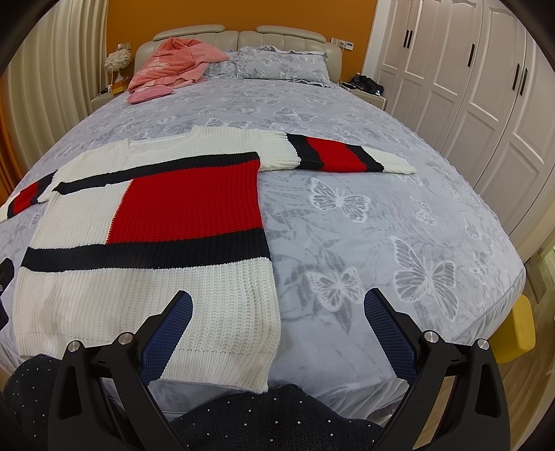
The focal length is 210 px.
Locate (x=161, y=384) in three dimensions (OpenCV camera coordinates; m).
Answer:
(-0.113, 0.146, 0.145)

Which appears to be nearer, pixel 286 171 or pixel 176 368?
pixel 176 368

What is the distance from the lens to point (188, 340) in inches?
7.04

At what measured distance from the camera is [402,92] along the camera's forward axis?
1.469m

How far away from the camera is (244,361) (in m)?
0.164

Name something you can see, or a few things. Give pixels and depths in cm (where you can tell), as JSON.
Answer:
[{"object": "yellow stool", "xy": [517, 329]}, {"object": "bed", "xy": [399, 208], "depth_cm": 36.7}]

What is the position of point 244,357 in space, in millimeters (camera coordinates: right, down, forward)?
(-30, 111, 167)

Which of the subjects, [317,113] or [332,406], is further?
[317,113]

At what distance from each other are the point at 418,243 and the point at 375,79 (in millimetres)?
2437

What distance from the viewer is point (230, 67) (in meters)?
1.128

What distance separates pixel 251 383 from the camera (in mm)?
145

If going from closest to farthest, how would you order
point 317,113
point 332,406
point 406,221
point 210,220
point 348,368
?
point 332,406 < point 348,368 < point 210,220 < point 406,221 < point 317,113

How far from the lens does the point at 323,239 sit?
290 millimetres

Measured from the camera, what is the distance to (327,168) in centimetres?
40.4

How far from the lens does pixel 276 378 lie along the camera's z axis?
16.8 cm

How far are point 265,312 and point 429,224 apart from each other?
359 millimetres

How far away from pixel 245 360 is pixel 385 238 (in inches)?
10.39

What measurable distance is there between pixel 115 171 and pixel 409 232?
0.591 meters
